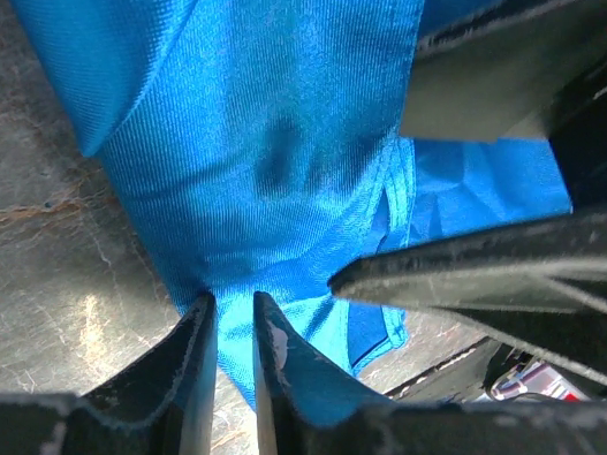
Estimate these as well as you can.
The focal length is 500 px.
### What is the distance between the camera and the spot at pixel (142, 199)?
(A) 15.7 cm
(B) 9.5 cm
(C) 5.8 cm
B

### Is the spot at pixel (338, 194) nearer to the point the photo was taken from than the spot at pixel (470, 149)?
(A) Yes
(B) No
A

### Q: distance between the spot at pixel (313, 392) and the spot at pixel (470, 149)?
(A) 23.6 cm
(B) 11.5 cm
B

